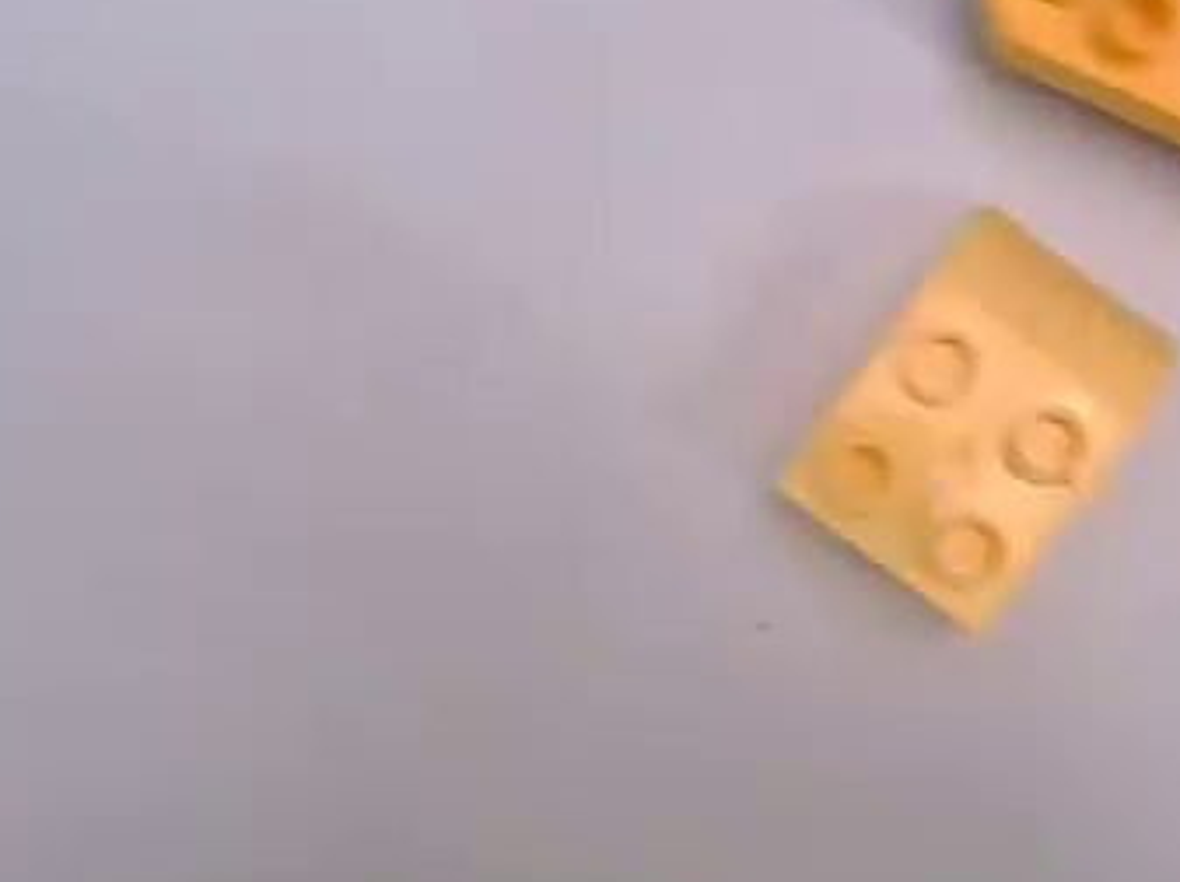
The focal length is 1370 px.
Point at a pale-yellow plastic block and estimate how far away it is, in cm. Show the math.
Position in the image: (978, 432)
Edge pixels: (879, 565), (1088, 280)
Span in pixels = sqrt((1088 - 879)^2 + (565 - 280)^2) = 353 px
Physical span: about 4.3 cm
Depth = focal length * physical span / span in pixels = 1370 * 4.3 / 353 = 16.7 cm
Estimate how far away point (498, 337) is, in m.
0.187
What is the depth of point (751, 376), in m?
0.186
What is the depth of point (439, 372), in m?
0.187
